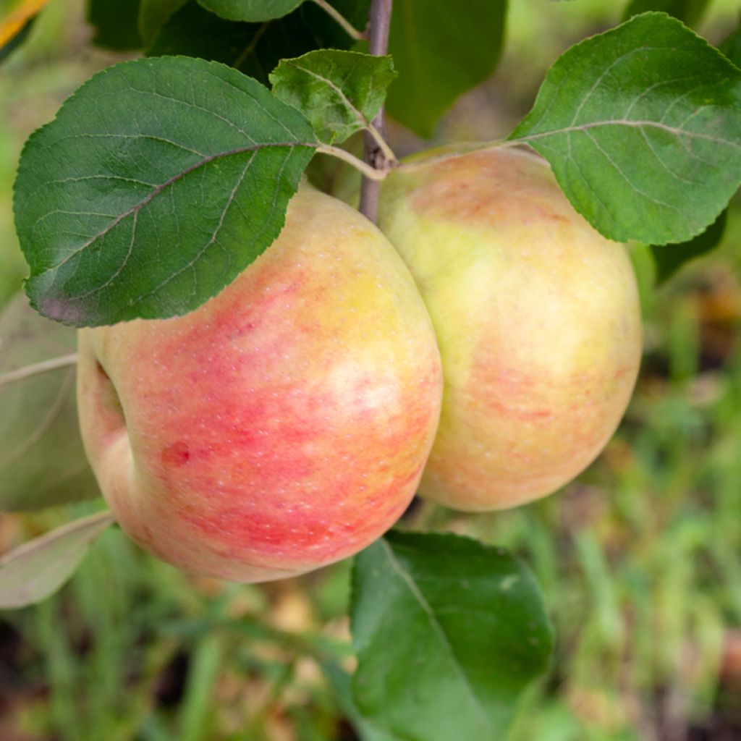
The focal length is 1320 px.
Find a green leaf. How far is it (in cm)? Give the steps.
Location: (155, 188)
Opposite edges: (26, 284), (281, 101)
Span in pixels = sqrt((281 - 26)**2 + (284 - 101)**2) = 314 px
Physical span ~ 5.8 cm
Depth = focal length * physical span / span in pixels = 1320 * 5.8 / 314 = 24.4 cm
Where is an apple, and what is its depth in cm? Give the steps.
Location: (271, 405)
Opposite edges: (128, 532), (409, 278)
Span in pixels = sqrt((409 - 128)**2 + (532 - 278)**2) = 379 px
Physical span ~ 7.7 cm
Depth = focal length * physical span / span in pixels = 1320 * 7.7 / 379 = 26.8 cm
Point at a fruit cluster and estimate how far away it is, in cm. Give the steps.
Location: (367, 372)
Opposite edges: (100, 483), (629, 265)
Span in pixels = sqrt((629 - 100)**2 + (483 - 265)**2) = 572 px
Physical span ~ 12.0 cm
Depth = focal length * physical span / span in pixels = 1320 * 12.0 / 572 = 27.7 cm
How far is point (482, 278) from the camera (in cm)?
28.5
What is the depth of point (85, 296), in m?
0.243
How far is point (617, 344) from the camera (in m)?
0.297
